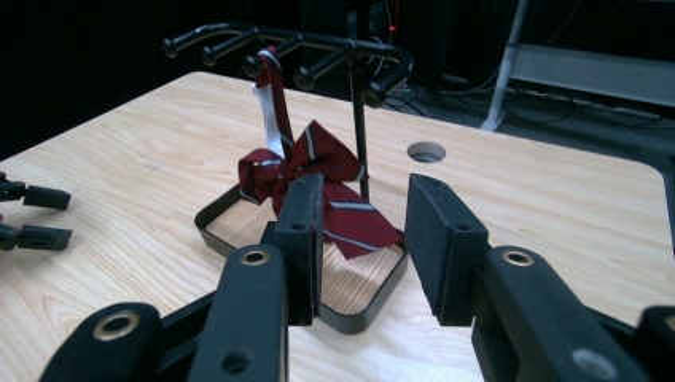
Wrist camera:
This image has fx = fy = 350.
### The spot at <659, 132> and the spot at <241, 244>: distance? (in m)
1.990 meters

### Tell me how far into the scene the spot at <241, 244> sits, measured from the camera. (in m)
0.338 meters

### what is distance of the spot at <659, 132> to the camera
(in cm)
154.9 centimeters

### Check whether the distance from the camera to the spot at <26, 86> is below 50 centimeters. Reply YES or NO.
NO

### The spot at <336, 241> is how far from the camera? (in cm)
29.0 centimeters

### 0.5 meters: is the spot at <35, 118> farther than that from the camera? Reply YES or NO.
YES

